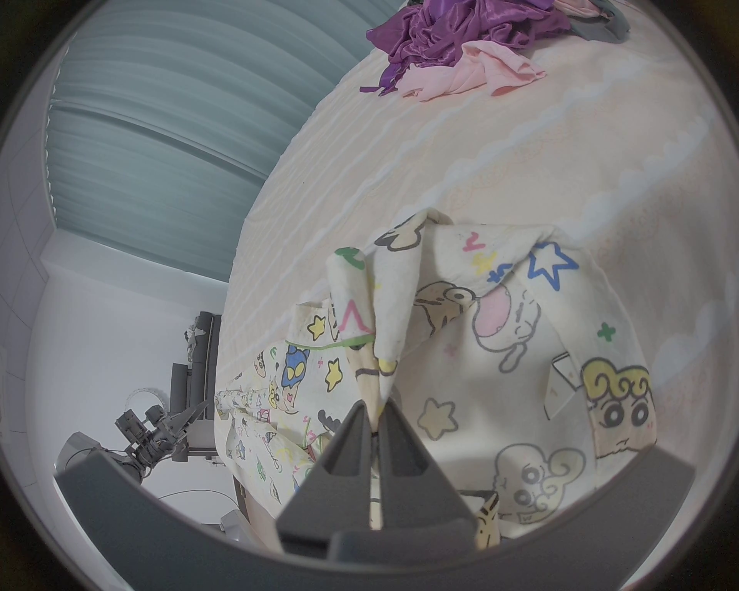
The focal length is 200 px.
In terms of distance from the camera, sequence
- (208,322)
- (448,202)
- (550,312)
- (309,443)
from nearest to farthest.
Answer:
(550,312) → (448,202) → (309,443) → (208,322)

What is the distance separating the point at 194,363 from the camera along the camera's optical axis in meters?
1.582

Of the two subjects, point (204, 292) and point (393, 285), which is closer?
point (393, 285)

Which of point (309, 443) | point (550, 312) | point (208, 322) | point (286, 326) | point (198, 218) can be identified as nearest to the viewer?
point (550, 312)

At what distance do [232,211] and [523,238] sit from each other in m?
1.965

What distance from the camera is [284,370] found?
0.559 feet

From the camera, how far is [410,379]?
0.112 m

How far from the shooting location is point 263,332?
12.28 inches

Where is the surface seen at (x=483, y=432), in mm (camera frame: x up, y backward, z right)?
(-65, -75, 54)

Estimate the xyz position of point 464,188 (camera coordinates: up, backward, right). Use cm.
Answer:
(7.1, -11.6, 6.4)

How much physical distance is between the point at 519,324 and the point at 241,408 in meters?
0.387

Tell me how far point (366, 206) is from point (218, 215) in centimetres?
190.0

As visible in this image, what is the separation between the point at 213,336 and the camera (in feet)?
5.929

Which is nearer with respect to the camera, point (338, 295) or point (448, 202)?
point (338, 295)

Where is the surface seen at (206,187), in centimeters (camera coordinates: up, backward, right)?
(85.4, -117.5, -128.0)

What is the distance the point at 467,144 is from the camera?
0.389 feet

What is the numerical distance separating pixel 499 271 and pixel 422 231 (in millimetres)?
40

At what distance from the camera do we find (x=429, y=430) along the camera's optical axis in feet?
0.309

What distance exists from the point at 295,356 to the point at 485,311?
148 mm

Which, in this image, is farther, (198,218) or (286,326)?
(198,218)

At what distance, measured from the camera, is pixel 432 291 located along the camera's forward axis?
89mm

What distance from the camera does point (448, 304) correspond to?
9.8 centimetres

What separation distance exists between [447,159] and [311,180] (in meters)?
0.296
